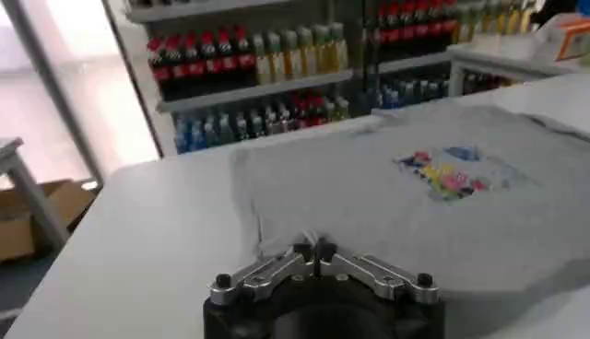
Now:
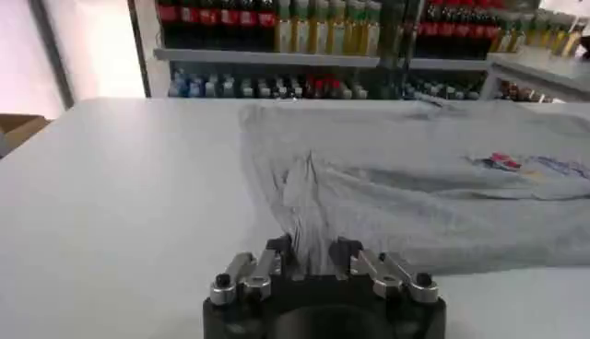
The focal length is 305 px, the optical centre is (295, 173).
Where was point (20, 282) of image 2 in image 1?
[117, 296]
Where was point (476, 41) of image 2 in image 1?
[437, 36]
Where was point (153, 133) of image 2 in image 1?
[170, 188]
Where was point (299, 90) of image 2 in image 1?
[286, 113]
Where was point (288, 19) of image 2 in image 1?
[264, 56]
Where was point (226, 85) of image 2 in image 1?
[222, 122]
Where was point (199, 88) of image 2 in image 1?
[199, 130]
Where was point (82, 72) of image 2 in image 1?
[97, 133]
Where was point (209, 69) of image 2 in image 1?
[206, 111]
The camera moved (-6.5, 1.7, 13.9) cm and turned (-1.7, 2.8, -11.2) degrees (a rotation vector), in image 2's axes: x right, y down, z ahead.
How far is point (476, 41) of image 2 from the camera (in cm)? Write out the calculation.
Same point in image 1: (437, 36)
Lens distortion: small
Corrected for the turn = (437, 36) rotated by (1.7, -2.8, 11.2) degrees = (445, 57)
Shift in x = 445 - 476 = -31 px
Pixels from centre = 445 - 295 = 150 px
Depth = (focal length * move right - pixels from centre * move ahead) / shift = (305 * (-6.5) - 150 * 13.9) / (-31) = (-1982.5 - 2085) / (-31) = -4067.5 / (-31) = 131.2 cm
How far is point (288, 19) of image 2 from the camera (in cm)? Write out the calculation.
Same point in image 1: (264, 56)
Lens distortion: small
Corrected for the turn = (264, 56) rotated by (1.7, -2.8, 11.2) degrees = (273, 40)
Shift in y = 40 - 19 = 21 px
Pixels from centre = 40 - 173 = -133 px
Depth = (focal length * move down - pixels from centre * move ahead) / shift = (305 * 1.7 - (-133) * 13.9) / 21 = (518.5 - (-1848.7)) / 21 = 2367.2 / 21 = 112.7 cm
